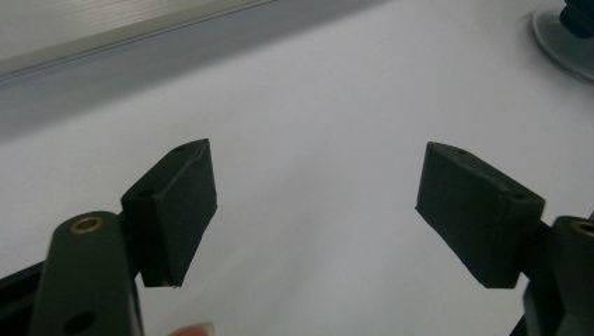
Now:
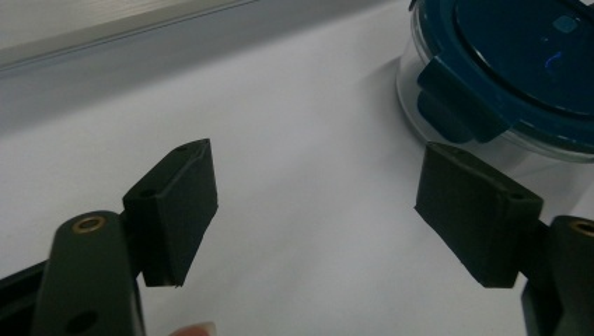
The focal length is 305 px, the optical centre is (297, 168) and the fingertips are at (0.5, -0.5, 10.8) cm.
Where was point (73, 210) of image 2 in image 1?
[72, 212]
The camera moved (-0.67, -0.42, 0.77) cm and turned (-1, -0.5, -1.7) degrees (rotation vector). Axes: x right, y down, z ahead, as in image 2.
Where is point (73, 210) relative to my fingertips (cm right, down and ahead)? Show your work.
In image 1: (72, 212)
Lens distortion: small
Corrected for the turn = (72, 212) rotated by (1, 0.5, 1.7) degrees = (75, 200)
Disparity in y = 200 - 210 = -10 px
Pixels from centre = 200 - 168 = 32 px
Depth = (focal length * move down - pixels from centre * move ahead) / disparity = (305 * (-0.42) - 32 * 0.77) / (-10) = (-128.1 - 24.64) / (-10) = -152.74 / (-10) = 15.3 cm
Right of the camera = (x - centre x) * depth / focal length = (73 - 297) * 15.3 / 305 = -11.2 cm
Down from the camera = (y - centre y) * depth / focal length = (210 - 168) * 15.3 / 305 = 2.1 cm
From the fingertips = (right, down, depth) - fingertips = (-11.2, 2.1, 15.3) - (0.5, -0.5, 10.8) = (-11.7, 2.6, 4.5) cm
Between the fingers? no
